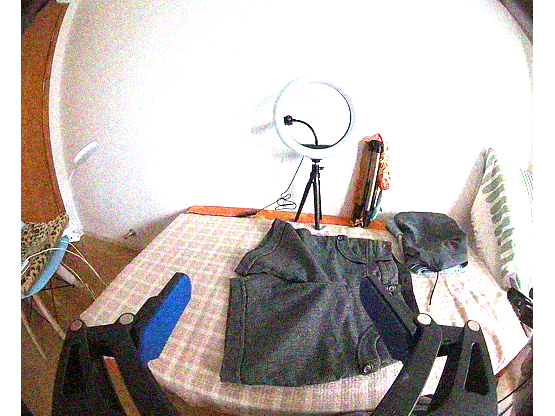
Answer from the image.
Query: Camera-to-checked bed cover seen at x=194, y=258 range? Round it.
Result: about 20 inches
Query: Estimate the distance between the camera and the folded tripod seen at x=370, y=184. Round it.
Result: about 24 inches
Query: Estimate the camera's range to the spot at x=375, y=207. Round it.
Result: about 25 inches
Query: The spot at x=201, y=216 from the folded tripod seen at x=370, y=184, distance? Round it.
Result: about 24 inches
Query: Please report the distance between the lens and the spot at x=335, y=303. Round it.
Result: about 15 inches
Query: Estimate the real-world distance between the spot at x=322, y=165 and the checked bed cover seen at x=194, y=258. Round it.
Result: about 20 inches
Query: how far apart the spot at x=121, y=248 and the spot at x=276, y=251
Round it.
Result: about 43 inches
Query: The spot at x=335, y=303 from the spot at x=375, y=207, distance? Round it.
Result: about 16 inches
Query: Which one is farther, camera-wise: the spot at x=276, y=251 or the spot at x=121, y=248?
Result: the spot at x=121, y=248
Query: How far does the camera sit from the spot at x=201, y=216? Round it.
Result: about 28 inches
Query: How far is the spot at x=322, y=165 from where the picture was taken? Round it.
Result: about 27 inches
